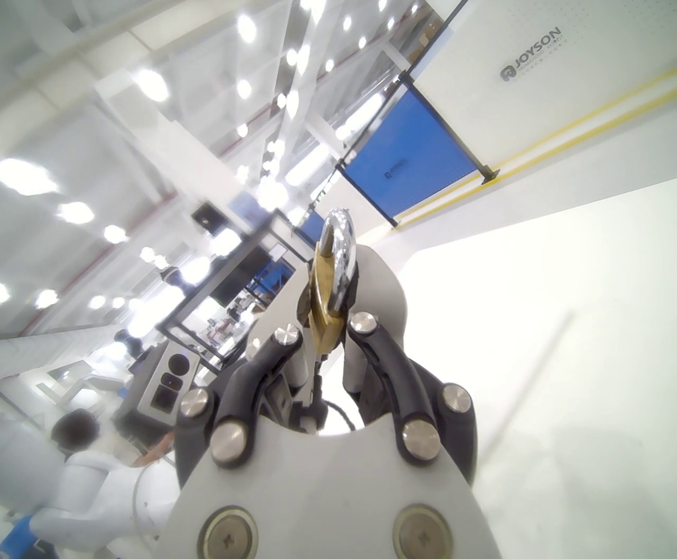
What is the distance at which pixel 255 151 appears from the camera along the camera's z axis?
4862 millimetres

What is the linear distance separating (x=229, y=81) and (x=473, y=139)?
10.409ft

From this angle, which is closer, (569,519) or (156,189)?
(569,519)

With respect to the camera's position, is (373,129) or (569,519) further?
(373,129)

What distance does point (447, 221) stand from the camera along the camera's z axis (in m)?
2.291

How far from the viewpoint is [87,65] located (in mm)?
1745

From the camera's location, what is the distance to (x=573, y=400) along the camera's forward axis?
0.215 metres

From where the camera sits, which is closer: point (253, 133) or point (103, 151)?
point (103, 151)

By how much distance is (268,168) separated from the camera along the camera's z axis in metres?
5.504

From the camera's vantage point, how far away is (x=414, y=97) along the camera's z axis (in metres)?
2.114

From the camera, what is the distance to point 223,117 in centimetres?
371.4

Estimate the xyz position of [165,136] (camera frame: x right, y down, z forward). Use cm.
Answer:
(-162.0, -129.2, 240.4)

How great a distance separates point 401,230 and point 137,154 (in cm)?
346.6

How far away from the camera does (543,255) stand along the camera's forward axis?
0.359 meters

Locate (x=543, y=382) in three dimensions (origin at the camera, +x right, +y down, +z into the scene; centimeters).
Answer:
(21.8, 11.6, 24.7)

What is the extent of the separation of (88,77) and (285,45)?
9.628ft

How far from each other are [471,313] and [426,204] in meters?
2.847

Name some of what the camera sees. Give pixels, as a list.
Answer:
- silver shackle [339, 243]
